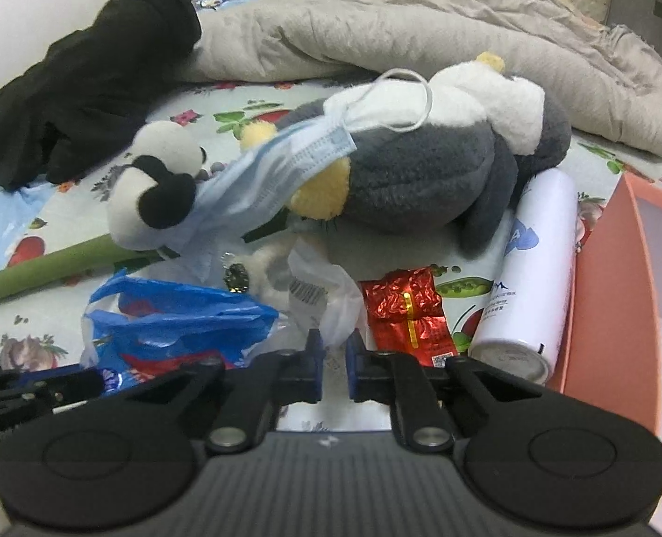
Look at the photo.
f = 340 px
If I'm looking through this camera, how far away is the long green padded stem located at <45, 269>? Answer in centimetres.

26.5 centimetres.

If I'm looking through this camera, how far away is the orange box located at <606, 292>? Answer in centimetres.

16.0 centimetres.

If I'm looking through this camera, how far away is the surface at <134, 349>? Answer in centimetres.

18.4 centimetres.

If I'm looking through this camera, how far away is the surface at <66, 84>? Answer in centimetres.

32.8 centimetres.

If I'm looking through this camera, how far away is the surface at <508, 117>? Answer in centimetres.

24.9 centimetres.

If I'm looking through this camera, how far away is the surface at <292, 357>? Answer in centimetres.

10.1 centimetres.

